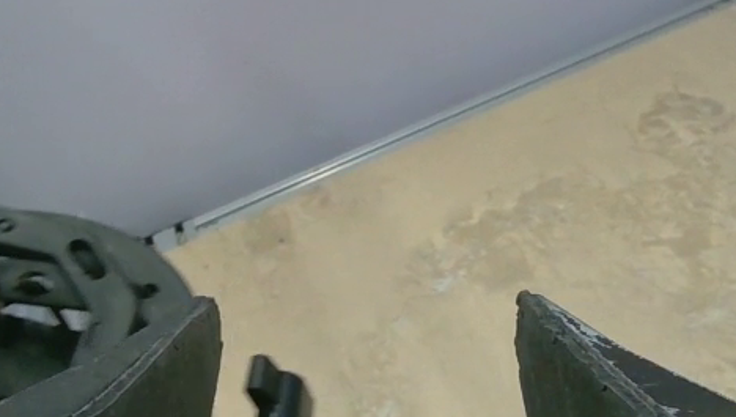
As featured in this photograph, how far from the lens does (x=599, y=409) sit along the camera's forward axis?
9.6 cm

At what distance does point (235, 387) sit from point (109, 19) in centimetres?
29.6

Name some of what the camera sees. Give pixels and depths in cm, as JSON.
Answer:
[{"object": "knob", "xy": [271, 392], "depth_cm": 16.6}]

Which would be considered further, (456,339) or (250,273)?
(250,273)

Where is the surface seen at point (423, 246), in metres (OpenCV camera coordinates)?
(0.044, 0.030, 0.538)

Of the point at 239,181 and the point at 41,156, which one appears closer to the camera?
the point at 41,156

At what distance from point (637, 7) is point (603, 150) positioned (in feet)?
0.74

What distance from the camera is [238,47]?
0.58 m

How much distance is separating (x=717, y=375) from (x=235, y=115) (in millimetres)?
434

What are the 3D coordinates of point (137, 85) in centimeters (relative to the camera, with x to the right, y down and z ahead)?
(-19.2, -10.2, 57.0)

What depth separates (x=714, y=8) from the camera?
0.69 m

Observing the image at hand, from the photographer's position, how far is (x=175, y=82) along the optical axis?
58.0 centimetres

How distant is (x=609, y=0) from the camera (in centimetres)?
68.5

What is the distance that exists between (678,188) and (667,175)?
1.5 centimetres

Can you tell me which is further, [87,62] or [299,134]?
[299,134]

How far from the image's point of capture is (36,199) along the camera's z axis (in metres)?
0.60

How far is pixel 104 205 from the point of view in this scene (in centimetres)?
63.2

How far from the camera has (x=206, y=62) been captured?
22.73 inches
